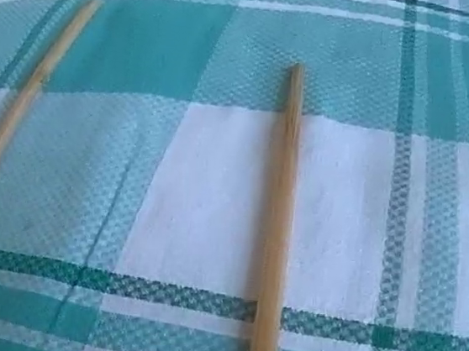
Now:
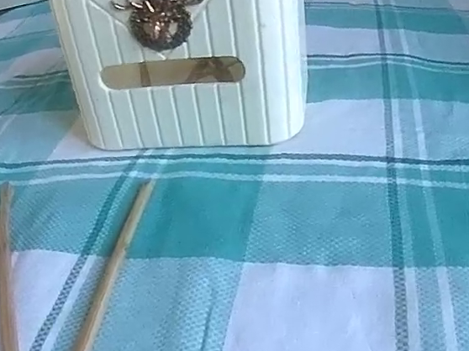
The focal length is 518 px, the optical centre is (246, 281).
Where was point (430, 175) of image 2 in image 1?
[461, 28]
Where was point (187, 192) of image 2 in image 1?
[137, 14]
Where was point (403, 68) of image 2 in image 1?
out of view
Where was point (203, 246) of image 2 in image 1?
[141, 78]
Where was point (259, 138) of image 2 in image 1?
out of view
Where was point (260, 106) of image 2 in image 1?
out of view
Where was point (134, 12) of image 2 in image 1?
out of view
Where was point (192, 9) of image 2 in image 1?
out of view
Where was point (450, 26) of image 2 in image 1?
out of view
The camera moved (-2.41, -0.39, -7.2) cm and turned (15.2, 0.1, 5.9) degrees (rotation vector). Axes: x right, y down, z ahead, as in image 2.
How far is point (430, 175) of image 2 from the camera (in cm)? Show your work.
In image 1: (461, 28)
Lens distortion: too large to triangulate
Depth by eye ≈ 30.2 cm
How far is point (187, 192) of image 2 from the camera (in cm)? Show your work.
In image 1: (137, 14)
Lens distortion: too large to triangulate
Depth by eye ≈ 31.0 cm
